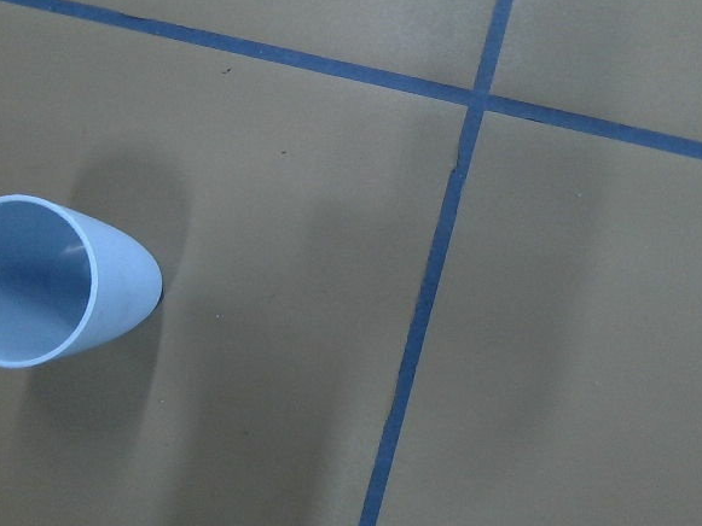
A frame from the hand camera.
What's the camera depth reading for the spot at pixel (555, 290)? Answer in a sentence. The spot at pixel (555, 290) is at a depth of 33.7 cm.
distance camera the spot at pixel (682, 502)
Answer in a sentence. The z-distance from the camera to the spot at pixel (682, 502) is 32.6 cm.
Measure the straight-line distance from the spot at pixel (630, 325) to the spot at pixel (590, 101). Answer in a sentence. Taking depth into account, the spot at pixel (630, 325) and the spot at pixel (590, 101) are 13.7 cm apart.
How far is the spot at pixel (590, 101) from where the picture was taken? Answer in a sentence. The range from the camera to the spot at pixel (590, 101) is 34.1 cm.
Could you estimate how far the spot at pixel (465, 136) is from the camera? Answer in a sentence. By my estimate, the spot at pixel (465, 136) is 34.5 cm from the camera.
